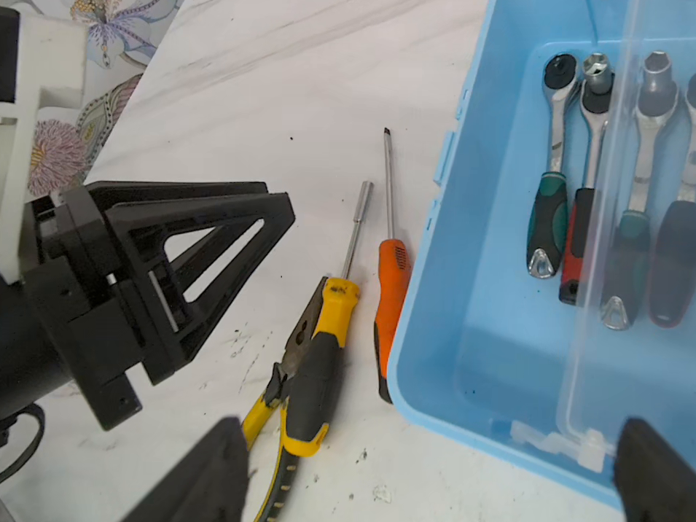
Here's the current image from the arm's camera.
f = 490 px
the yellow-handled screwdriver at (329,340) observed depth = 0.357 m
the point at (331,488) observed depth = 0.355 m
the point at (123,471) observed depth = 0.472 m
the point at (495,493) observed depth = 0.293 m
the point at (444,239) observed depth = 0.286 m
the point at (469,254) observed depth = 0.315 m
